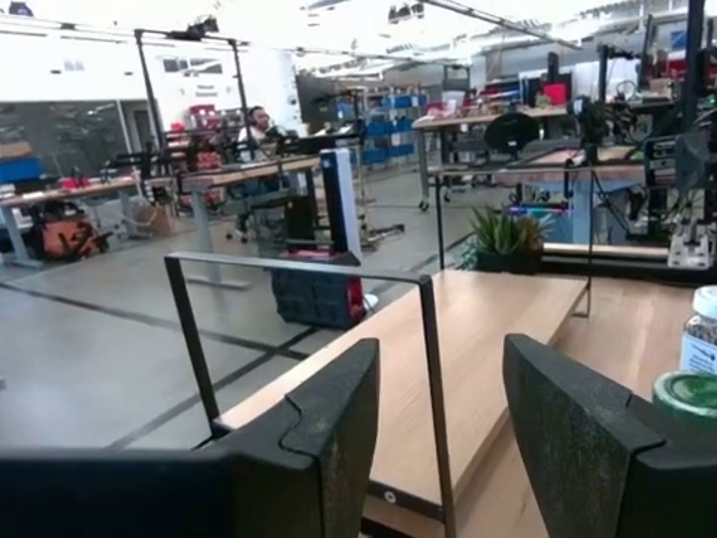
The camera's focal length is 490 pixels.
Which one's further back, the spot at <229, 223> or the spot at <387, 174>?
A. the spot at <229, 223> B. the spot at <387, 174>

B

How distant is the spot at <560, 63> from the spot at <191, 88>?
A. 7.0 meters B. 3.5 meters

B

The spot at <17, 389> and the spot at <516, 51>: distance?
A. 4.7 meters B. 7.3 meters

A

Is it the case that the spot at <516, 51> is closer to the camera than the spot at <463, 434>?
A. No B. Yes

A

